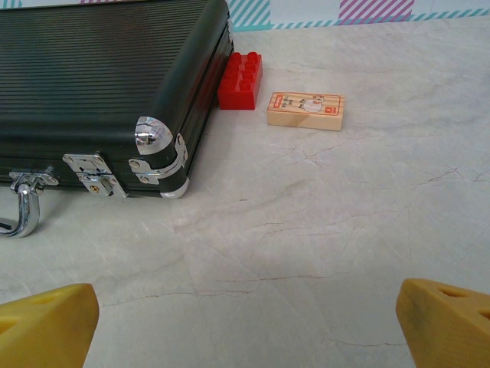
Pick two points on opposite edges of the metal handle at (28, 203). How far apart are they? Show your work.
Physical span ≈ 4.3 cm
Endpoints: (22, 236), (35, 173)
Span in the image = sqrt((35 - 22)^2 + (236 - 173)^2) = 64 px
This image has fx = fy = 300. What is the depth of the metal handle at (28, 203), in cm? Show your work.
Depth = focal length * physical span / span in the image = 300 * 4.3 / 64 = 20.2 cm
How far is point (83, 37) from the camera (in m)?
0.25
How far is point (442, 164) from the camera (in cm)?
20.8
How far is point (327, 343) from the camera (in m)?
0.15
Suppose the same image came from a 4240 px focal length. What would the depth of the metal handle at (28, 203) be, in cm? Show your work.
Depth = focal length * physical span / span in the image = 4240 * 4.3 / 64 = 284.9 cm
